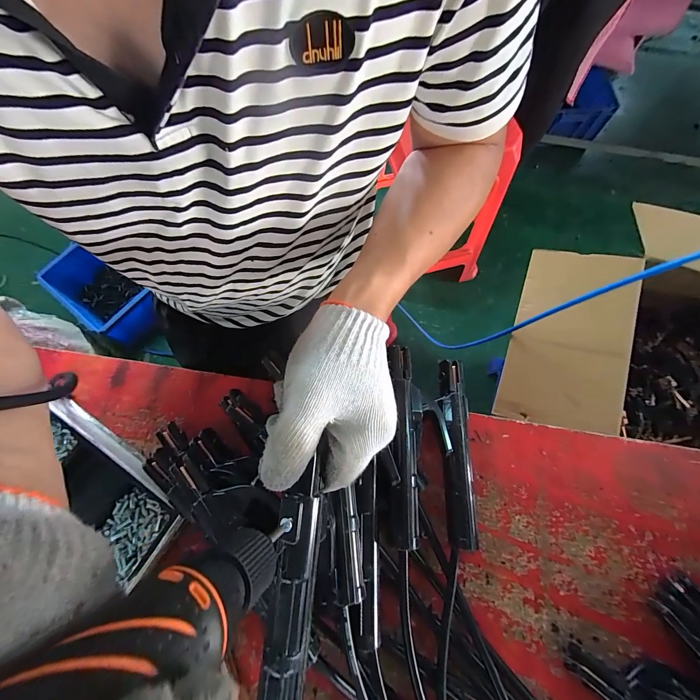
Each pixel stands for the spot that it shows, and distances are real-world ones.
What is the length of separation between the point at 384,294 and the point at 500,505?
27.9 centimetres

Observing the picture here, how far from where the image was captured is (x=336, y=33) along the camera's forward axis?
0.167 m

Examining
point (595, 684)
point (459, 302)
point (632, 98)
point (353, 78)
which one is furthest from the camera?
point (632, 98)

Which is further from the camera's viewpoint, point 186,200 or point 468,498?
point 468,498

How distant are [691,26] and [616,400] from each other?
2332mm

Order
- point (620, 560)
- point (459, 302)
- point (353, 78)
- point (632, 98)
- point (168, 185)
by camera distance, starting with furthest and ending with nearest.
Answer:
point (632, 98), point (459, 302), point (620, 560), point (168, 185), point (353, 78)

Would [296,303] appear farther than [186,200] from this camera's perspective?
Yes

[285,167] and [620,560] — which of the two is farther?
[620,560]

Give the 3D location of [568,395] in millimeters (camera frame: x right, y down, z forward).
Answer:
(344, 72, 512)

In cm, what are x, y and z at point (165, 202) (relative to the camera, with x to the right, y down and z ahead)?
(-13.3, -10.7, 23.4)

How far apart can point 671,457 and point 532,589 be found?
0.718ft

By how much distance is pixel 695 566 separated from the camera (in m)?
0.337

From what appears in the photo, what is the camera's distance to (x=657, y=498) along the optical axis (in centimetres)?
35.9

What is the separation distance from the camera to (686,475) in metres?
0.363

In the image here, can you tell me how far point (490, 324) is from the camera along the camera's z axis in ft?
3.939

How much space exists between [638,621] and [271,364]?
1.505 feet

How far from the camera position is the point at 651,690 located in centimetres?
28.7

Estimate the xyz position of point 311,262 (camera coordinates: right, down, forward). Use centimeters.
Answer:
(-4.1, -9.3, 34.5)

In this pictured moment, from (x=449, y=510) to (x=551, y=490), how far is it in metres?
0.125

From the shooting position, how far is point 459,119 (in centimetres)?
25.5

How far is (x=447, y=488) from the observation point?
0.348 meters

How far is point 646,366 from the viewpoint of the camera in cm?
65.3

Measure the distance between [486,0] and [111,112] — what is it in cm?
22.1
